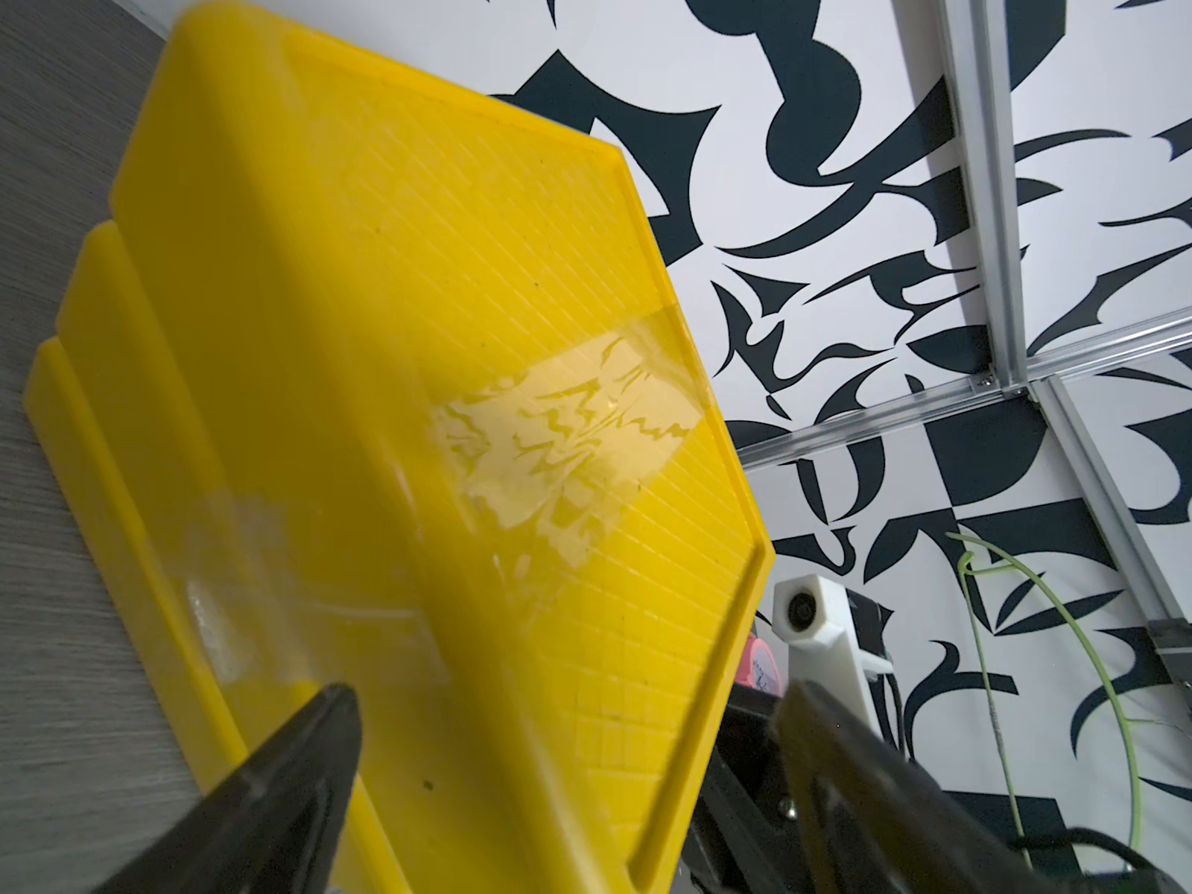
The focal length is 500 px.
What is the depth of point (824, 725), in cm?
8.1
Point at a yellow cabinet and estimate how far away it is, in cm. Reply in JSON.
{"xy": [453, 310], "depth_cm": 12.4}
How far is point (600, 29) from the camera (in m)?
0.357
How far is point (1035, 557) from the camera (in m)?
0.642
